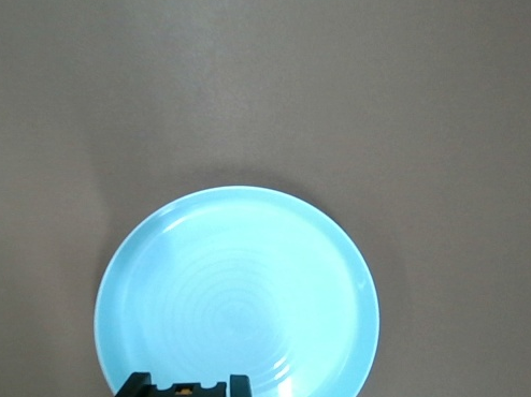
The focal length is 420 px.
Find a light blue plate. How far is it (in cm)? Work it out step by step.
Position in the image: (239, 279)
Edge pixels: (107, 267), (376, 339)
Size in the image = √((376 − 107)² + (339 − 267)²) = 278 px
Actual size ≈ 18.2 cm
Distance = focal length × actual size / size in the image = 420 × 18.2 / 278 = 27.5 cm
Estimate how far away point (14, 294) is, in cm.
28.5
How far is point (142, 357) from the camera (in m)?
0.288
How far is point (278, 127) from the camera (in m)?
0.271
